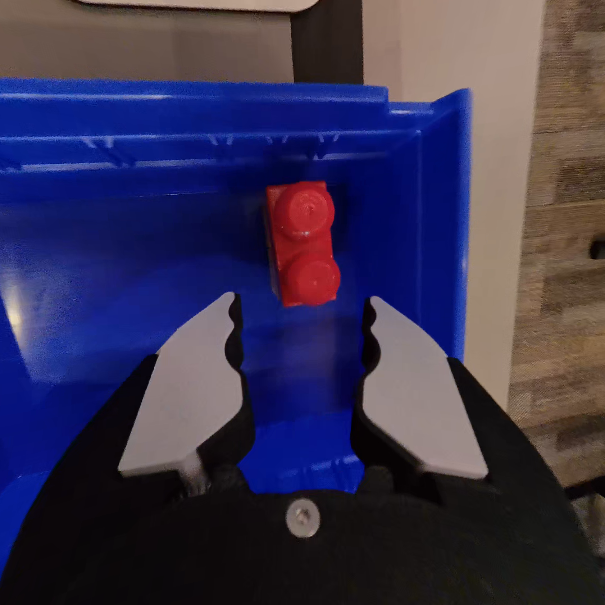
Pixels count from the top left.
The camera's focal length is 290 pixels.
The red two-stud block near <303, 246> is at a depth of 14.7 cm.
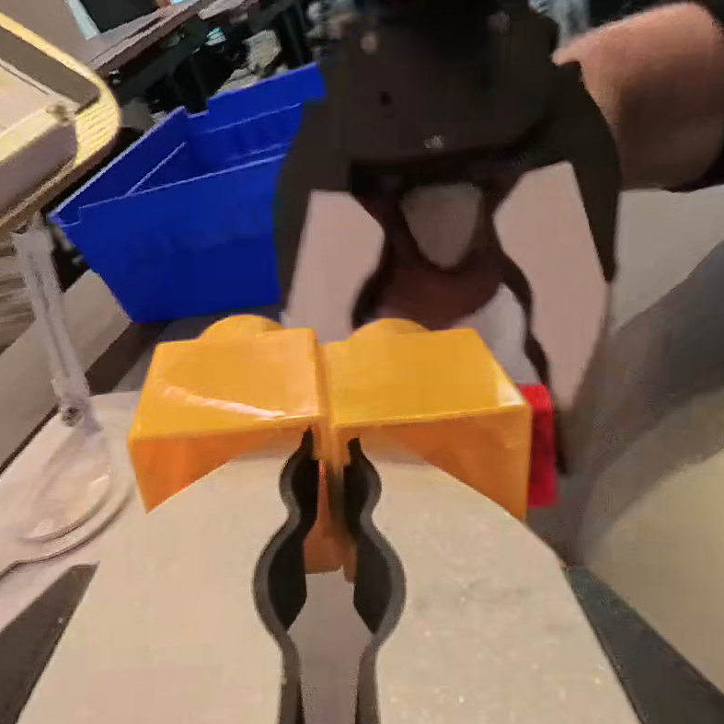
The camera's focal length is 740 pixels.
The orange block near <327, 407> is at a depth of 12.2 cm.
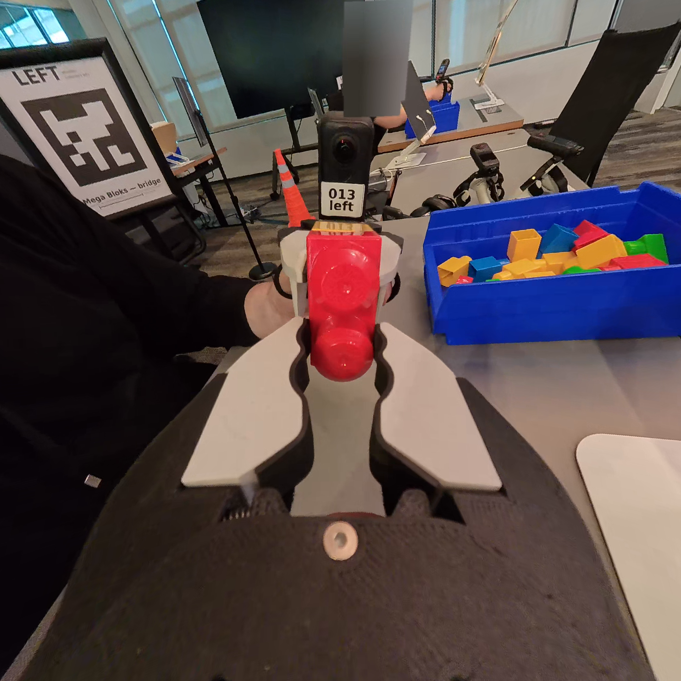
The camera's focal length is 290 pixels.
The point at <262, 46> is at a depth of 298.6 cm.
